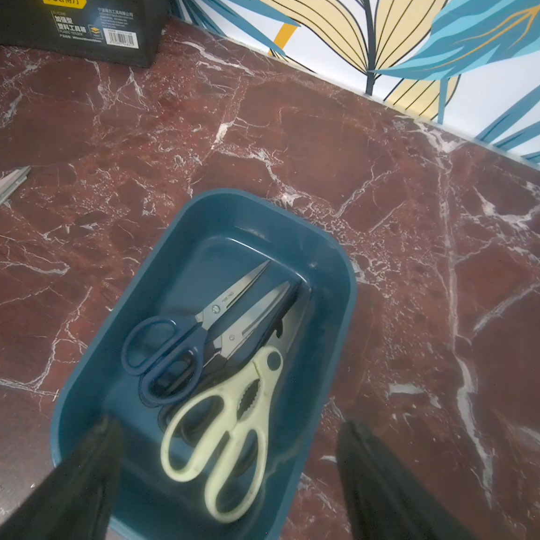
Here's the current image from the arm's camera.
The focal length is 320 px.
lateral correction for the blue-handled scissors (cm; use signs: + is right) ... -3.9
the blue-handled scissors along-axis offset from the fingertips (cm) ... 14.5
